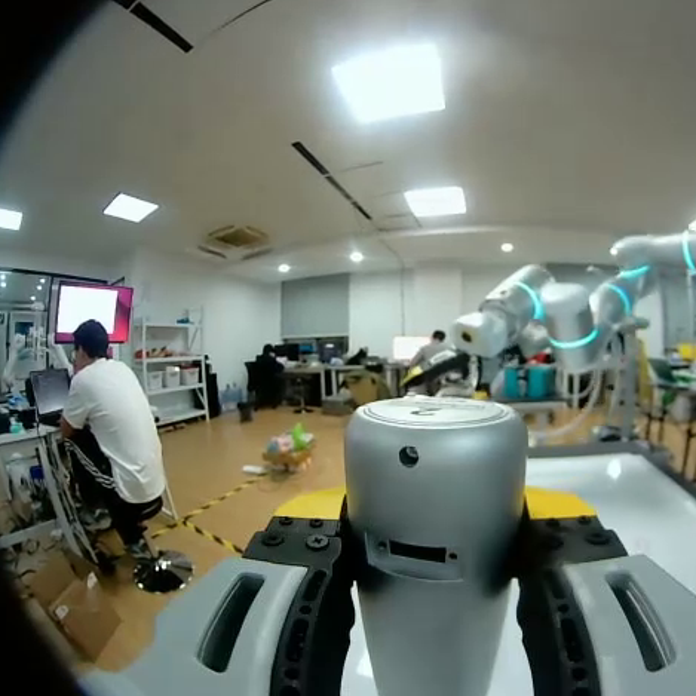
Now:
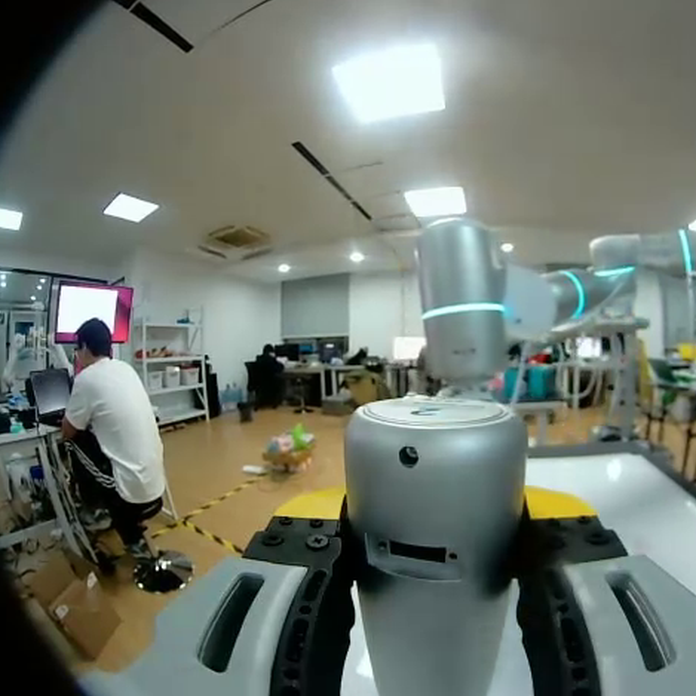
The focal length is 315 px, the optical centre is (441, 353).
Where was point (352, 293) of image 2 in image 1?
[352, 292]
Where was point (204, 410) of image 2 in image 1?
[203, 410]
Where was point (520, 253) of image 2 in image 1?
[520, 252]
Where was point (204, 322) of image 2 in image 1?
[203, 322]
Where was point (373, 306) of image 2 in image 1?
[372, 306]
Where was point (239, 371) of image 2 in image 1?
[239, 371]
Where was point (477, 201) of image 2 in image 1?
[476, 200]
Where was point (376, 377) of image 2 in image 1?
[376, 377]
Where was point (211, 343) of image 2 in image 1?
[211, 343]
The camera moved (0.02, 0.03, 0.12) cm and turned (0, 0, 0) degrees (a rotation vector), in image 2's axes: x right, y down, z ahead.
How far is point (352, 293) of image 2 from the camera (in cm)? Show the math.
Match in image 1: (352, 292)
Lens distortion: small
Without the rotation = (352, 292) rotated by (0, 0, 0) degrees = (352, 292)
Disparity in y = 292 - 293 = -1 px, too small to triangulate
Estimated depth ≈ 527.4 cm
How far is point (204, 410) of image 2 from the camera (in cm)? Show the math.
Match in image 1: (203, 410)
Lens distortion: too large to triangulate
Estimated depth ≈ 368.9 cm
